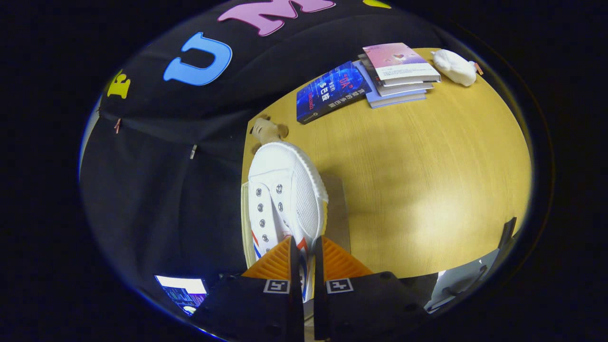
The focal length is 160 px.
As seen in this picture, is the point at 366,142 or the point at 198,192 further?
the point at 198,192

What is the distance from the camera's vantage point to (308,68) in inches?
20.14

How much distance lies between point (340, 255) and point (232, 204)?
1.073 metres

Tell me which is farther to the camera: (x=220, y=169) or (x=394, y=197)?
(x=220, y=169)

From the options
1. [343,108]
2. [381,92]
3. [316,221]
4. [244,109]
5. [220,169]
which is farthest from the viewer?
[220,169]

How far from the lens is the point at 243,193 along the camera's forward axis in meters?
0.364

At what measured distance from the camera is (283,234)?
147 mm

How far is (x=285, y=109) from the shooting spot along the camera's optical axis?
614mm

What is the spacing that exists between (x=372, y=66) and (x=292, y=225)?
0.497 metres

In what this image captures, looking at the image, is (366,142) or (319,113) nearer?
(366,142)

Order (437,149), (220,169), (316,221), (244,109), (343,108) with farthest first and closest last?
(220,169), (244,109), (343,108), (437,149), (316,221)

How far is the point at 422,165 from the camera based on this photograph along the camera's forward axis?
271 mm

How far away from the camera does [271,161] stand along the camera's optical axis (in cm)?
16.5

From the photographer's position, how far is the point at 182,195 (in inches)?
29.64

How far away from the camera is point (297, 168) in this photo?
147mm

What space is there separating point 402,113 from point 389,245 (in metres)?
0.364

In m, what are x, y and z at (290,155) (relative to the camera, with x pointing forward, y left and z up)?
(0.153, 0.018, 0.025)

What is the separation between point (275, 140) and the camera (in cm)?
53.3

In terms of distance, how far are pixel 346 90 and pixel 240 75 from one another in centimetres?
50.1

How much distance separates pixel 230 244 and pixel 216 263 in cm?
21.7

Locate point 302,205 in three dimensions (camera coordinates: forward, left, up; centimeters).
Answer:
(13.8, 0.5, -2.9)

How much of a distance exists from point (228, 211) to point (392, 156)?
3.443 ft

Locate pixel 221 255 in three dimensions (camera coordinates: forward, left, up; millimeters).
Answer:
(841, 617, -633)
